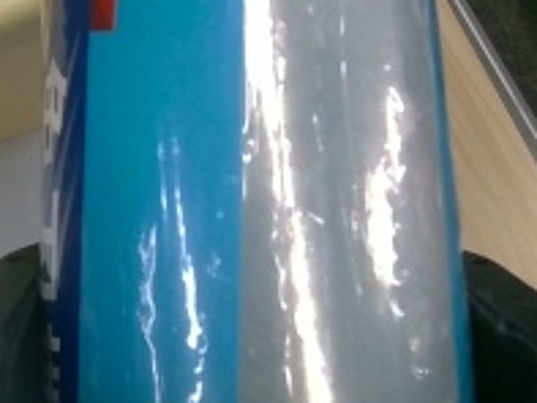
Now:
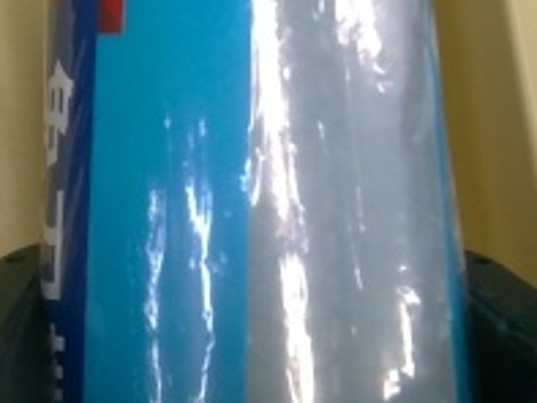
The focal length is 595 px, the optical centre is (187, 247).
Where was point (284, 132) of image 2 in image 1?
moved
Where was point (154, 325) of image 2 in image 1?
moved
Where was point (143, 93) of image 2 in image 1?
moved
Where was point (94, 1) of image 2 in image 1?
moved
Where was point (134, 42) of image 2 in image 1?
moved
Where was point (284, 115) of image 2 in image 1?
moved
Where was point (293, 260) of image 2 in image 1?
moved
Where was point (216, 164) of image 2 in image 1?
moved
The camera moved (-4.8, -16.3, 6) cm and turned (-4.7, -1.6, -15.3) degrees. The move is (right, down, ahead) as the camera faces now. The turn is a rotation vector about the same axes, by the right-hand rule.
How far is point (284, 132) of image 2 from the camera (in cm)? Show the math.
Same point in image 1: it moved, so can't triangulate
Depth by eye ≈ 6.8 cm
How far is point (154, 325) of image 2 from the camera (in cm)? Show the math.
Same point in image 1: it moved, so can't triangulate
Depth by eye ≈ 6.8 cm
